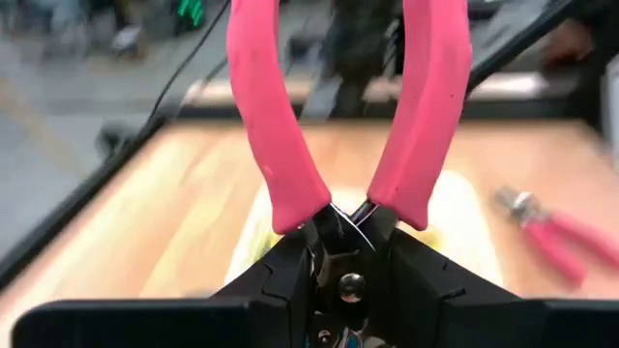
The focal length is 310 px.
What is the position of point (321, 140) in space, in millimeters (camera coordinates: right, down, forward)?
(15, -59, 510)

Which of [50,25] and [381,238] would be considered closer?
[381,238]

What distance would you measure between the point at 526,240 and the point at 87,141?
2.73 metres

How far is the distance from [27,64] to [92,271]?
192.23 inches

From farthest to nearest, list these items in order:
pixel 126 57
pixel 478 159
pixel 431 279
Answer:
pixel 126 57 > pixel 478 159 > pixel 431 279

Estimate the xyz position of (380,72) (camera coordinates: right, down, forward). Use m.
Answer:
(0.112, -0.171, 0.512)

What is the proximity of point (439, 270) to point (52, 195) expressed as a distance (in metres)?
2.34

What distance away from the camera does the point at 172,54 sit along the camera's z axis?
3604 mm

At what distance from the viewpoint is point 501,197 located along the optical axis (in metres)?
0.37

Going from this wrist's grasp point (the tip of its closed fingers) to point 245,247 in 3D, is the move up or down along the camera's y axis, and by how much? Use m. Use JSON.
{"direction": "down", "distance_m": 0.040}

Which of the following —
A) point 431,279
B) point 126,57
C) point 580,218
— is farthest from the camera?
point 126,57

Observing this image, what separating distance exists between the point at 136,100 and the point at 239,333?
3219mm

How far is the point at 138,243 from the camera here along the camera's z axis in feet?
1.23

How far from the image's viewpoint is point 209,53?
11.465 feet

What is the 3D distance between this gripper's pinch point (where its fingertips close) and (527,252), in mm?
303

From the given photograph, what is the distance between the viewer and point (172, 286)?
0.33 m

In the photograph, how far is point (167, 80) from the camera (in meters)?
3.04

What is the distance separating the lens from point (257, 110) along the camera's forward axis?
8.0 centimetres

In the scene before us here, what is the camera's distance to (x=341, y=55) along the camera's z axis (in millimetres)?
476

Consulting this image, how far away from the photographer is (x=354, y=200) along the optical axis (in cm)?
33.7

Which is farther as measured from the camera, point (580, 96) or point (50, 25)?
point (50, 25)

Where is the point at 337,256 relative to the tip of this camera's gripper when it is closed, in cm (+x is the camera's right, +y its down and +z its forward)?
(-0.4, 0.2, -2.8)

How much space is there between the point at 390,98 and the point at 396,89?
3.4cm

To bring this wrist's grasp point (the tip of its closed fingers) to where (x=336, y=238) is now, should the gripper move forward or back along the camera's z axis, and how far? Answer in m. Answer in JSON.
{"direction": "back", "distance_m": 0.027}

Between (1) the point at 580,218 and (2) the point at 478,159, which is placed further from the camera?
(2) the point at 478,159

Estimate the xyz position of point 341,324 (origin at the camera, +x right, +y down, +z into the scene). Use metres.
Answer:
(0.008, 0.039, 0.083)

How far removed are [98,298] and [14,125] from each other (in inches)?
127.64
